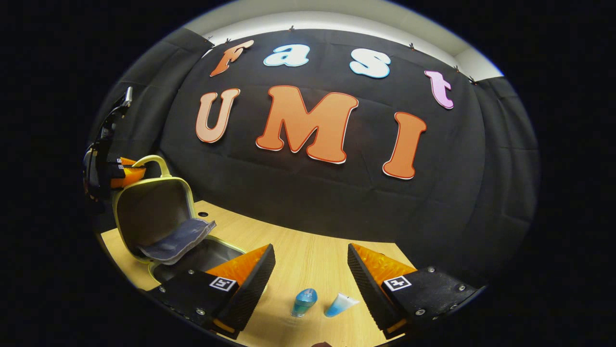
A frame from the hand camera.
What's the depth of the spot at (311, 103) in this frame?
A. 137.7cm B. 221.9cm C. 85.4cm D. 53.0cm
D. 53.0cm
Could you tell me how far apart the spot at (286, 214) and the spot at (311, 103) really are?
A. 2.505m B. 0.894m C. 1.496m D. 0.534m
D. 0.534m
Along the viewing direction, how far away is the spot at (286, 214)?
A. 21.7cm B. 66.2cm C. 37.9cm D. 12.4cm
B. 66.2cm
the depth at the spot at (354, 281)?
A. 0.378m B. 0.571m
A. 0.378m
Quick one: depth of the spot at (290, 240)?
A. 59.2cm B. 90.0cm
A. 59.2cm
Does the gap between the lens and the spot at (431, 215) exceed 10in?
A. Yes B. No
A. Yes
